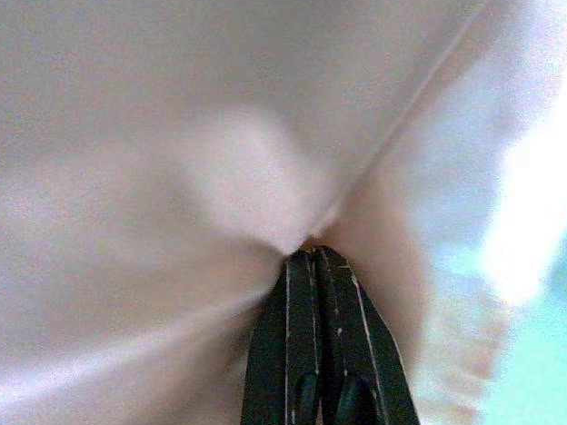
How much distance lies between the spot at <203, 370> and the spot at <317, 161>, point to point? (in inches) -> 2.1 in
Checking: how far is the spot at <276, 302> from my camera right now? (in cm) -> 7.6 cm
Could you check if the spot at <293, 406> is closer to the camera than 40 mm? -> No
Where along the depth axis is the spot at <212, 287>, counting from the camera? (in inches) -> 3.2 in
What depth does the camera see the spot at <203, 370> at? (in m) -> 0.082 m
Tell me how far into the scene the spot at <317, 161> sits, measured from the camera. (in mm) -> 79 mm
